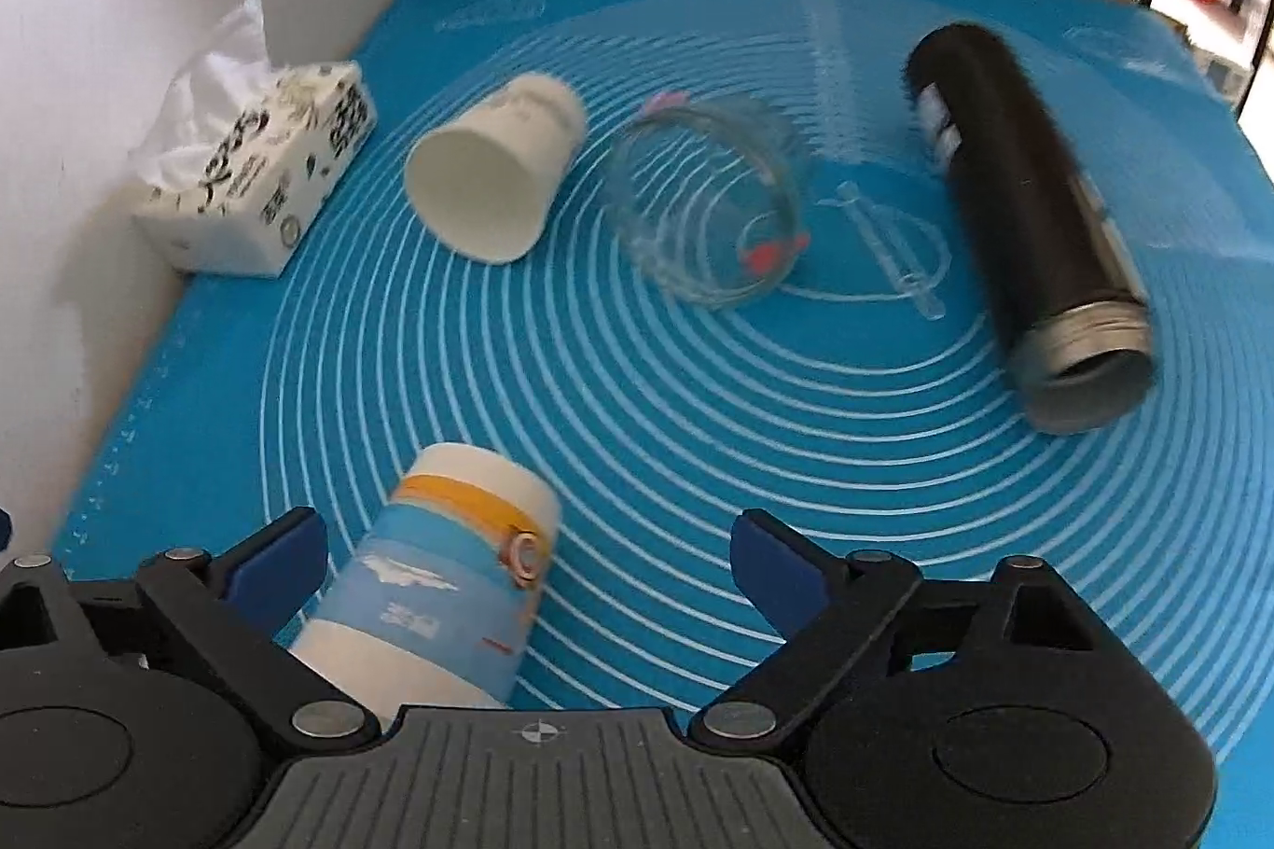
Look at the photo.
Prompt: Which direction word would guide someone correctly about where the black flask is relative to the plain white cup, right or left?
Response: right

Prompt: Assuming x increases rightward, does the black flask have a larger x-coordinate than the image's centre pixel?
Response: yes

